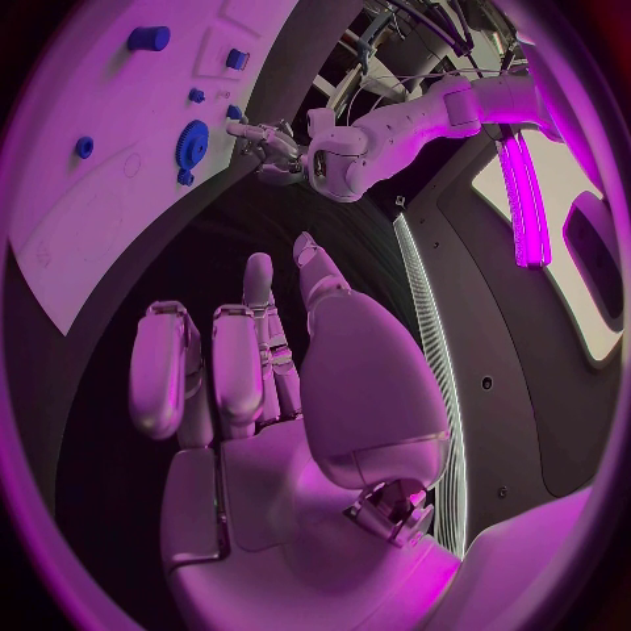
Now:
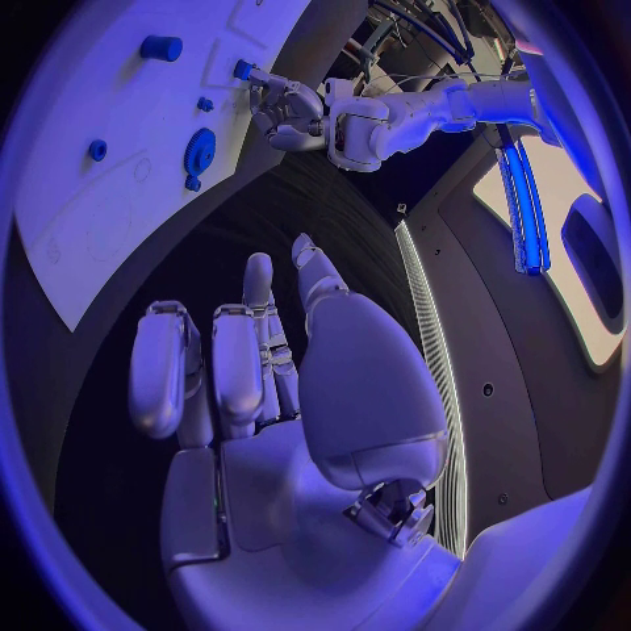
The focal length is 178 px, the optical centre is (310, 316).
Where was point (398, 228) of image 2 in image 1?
[397, 221]
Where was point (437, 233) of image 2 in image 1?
[435, 226]
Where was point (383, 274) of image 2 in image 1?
[381, 267]
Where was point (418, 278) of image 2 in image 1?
[417, 271]
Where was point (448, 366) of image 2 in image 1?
[448, 362]
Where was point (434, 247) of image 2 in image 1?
[433, 240]
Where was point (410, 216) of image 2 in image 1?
[409, 209]
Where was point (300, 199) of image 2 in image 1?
[297, 192]
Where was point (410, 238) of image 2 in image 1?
[409, 232]
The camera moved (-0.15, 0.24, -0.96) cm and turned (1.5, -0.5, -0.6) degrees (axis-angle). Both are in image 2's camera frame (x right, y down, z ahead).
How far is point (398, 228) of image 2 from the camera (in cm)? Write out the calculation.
Same point in image 1: (397, 221)
Lens distortion: too large to triangulate
Depth ~ 263.9 cm
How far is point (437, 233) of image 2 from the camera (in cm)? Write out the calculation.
Same point in image 1: (435, 226)
Lens distortion: too large to triangulate
Depth ~ 184.7 cm
